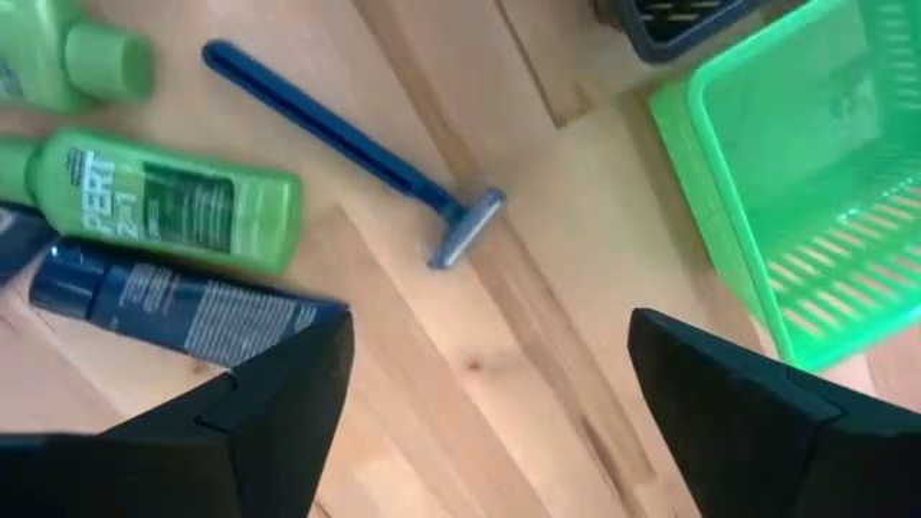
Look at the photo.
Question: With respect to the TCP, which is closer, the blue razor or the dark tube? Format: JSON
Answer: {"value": "blue razor"}

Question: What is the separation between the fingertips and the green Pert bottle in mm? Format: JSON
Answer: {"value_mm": 123}

